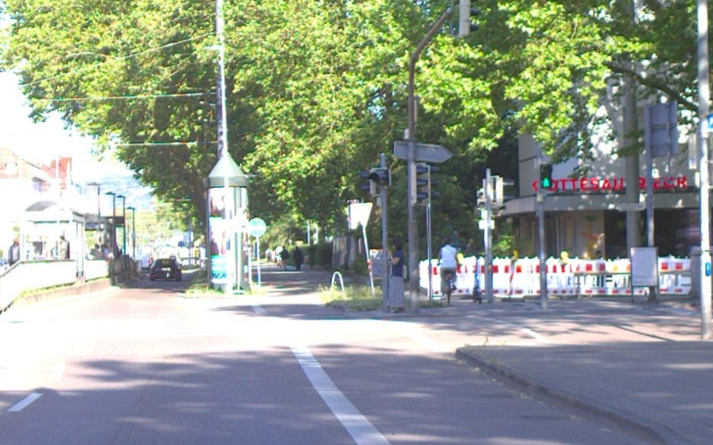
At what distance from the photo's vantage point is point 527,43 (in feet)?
236

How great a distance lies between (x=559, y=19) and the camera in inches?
2681

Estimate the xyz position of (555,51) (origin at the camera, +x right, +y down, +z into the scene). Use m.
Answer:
(5.53, -4.70, 68.51)

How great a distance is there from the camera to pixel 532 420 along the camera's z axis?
22236 millimetres

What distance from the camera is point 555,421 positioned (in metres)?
22.2

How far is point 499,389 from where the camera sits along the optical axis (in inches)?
1073

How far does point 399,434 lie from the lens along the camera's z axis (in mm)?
20279

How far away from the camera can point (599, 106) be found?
78781 mm

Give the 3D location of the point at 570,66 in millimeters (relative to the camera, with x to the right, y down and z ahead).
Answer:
(5931, -4297, 68501)

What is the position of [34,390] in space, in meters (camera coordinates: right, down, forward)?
(-3.55, 1.84, 26.85)

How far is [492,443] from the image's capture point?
19228 millimetres

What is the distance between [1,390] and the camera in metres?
26.8
